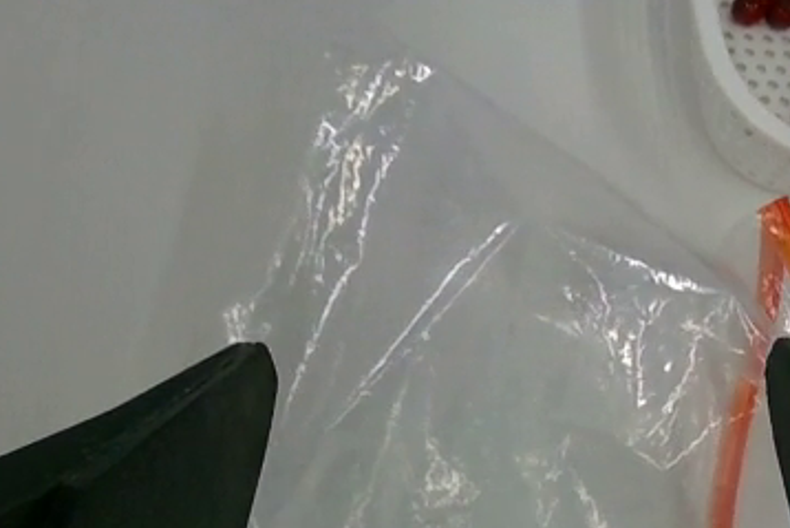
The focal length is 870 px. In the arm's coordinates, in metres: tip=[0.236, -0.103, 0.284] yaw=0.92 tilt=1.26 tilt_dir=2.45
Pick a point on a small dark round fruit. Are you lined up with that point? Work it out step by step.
Small dark round fruit: at (749, 9)
Spot straight below the gripper: (456, 516)
Error right in the picture ≈ 0.158 m
Error up in the picture ≈ 0.276 m
Picture right, in the arm's axes = (cos(yaw), sin(yaw)) = (cos(0.92), sin(0.92)) = (0.606, 0.796)
Picture up, in the arm's axes = (-sin(yaw), cos(yaw)) = (-0.796, 0.606)
Move = error right * picture right + error up * picture up = 0.158 * (0.606, 0.796) + 0.276 * (-0.796, 0.606) = (-0.124, 0.293) m
New position = tip + move = (0.236, -0.103) + (-0.124, 0.293) = (0.112, 0.190) m
Length of the move = sqrt((-0.124)^2 + 0.293^2) = 0.318 m
Lined up (within 0.02 m)? 0.318 >= 0.02, so no
